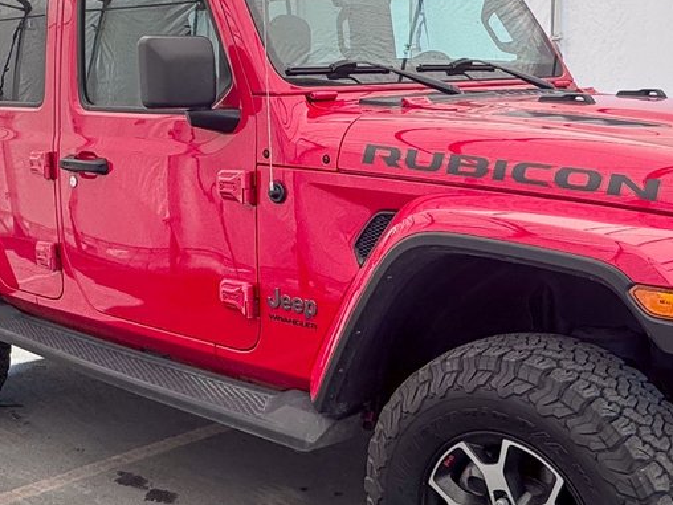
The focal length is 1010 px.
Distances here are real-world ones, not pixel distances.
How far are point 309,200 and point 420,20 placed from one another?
98 centimetres

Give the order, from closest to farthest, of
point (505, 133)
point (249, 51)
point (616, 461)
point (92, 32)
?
point (616, 461)
point (505, 133)
point (249, 51)
point (92, 32)

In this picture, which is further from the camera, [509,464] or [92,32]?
[92,32]

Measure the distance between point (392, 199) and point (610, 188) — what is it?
2.03ft

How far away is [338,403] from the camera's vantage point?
2824mm

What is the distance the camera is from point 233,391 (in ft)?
10.5

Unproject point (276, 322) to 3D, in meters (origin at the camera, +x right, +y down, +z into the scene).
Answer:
(-0.18, 0.21, 3.08)

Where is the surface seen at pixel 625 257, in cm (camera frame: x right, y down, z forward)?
(62, 1, 213)

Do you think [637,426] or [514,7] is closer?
[637,426]

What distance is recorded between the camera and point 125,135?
3.45 metres

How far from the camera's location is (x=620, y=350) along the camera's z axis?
8.87ft

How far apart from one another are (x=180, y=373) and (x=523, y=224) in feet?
5.07

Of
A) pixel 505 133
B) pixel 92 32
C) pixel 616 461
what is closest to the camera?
pixel 616 461

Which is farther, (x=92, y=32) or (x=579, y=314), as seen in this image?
(x=92, y=32)

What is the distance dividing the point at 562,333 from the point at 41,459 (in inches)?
92.1

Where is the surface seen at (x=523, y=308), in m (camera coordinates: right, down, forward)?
(0.54, 0.16, 2.90)

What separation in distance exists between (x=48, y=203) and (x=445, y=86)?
1.60 metres

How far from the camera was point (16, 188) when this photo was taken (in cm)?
403

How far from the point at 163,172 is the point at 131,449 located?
1442 millimetres

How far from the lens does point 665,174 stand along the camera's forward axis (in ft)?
7.44

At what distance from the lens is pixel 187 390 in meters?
3.30

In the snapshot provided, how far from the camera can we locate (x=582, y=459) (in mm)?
2228

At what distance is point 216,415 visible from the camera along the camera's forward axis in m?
3.12
